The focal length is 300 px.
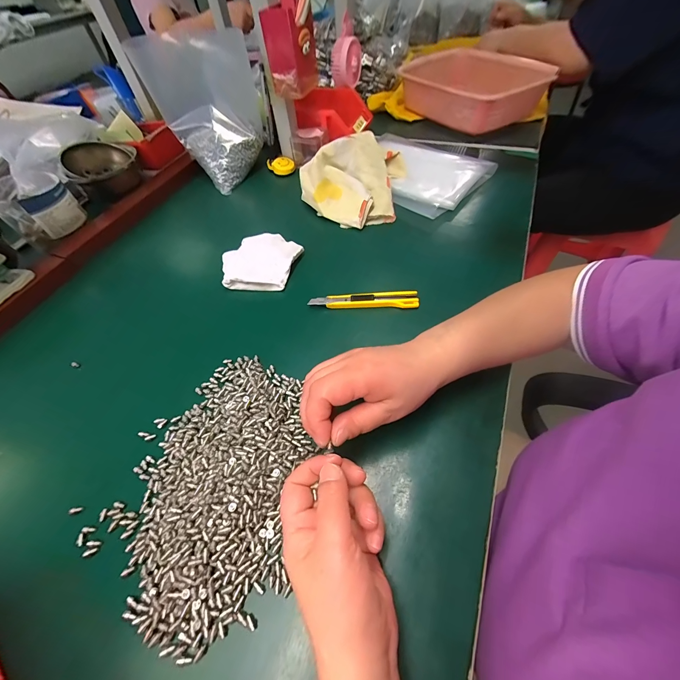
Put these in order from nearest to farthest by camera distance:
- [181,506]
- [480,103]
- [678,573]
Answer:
1. [678,573]
2. [181,506]
3. [480,103]

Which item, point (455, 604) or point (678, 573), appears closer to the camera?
point (678, 573)

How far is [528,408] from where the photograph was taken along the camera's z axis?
1.646 ft

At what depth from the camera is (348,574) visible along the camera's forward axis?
16.9 centimetres

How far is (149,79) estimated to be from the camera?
1.663 feet

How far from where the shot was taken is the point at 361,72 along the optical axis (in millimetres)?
748

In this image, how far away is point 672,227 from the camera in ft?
2.869

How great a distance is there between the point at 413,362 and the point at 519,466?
0.151 m

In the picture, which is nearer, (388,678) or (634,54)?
(388,678)

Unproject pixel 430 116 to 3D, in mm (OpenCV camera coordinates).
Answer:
(205, -506, 685)

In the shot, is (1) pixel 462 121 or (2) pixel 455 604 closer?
(2) pixel 455 604

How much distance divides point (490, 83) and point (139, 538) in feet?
3.401

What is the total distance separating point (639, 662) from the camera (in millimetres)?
149

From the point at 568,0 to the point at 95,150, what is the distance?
211.0cm

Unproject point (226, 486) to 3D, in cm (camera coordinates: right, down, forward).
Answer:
(-9.6, 12.4, 25.6)

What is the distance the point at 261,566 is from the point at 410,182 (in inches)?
21.69

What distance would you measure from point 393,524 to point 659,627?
0.494ft

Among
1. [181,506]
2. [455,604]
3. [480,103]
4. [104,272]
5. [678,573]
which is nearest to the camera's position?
[678,573]

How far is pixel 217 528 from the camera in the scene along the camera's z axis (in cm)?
24.3

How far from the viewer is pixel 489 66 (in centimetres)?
69.5

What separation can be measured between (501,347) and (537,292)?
3.36 inches

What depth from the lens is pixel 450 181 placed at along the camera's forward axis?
49.4cm

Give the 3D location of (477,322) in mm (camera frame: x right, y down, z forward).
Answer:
(129, -16, 284)
